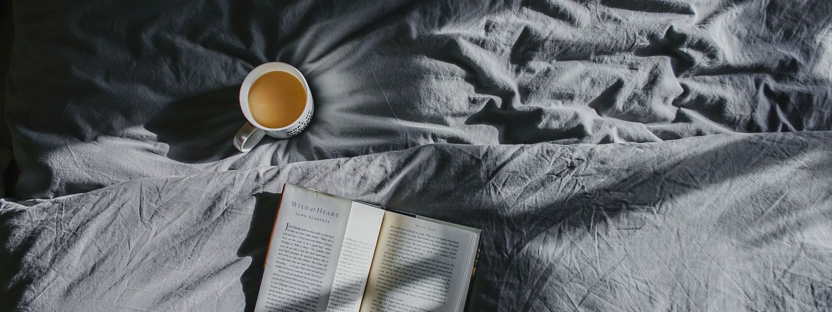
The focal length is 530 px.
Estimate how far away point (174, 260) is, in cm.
59.7
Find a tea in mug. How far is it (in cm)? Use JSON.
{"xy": [276, 99], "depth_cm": 62.6}
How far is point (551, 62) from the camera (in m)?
0.66
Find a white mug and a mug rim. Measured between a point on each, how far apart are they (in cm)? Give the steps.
White mug: at (258, 129), depth ≈ 61.4 cm
Mug rim: at (260, 73), depth ≈ 62.7 cm
Difference across the image ≈ 6.7 cm
Depth difference = 62.7 − 61.4 = 1.3 cm
Distance = √(difference across the image² + depth difference²) = √(6.7² + 1.3²) = 6.8 cm
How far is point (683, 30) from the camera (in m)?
0.65
